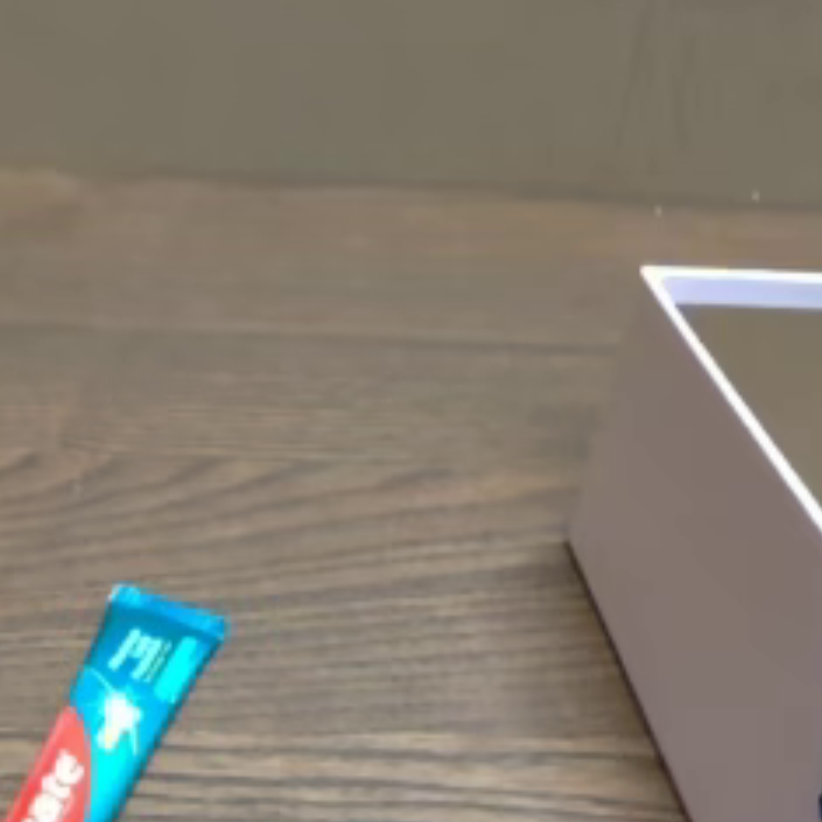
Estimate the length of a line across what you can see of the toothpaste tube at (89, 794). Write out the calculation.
True size: about 2.2 cm
Edges: (35, 767), (119, 810)
Apparent size = sqrt((119 - 35)^2 + (810 - 767)^2) = 94 px
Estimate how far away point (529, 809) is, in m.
0.286
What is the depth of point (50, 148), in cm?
60.6
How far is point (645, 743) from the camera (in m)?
0.308
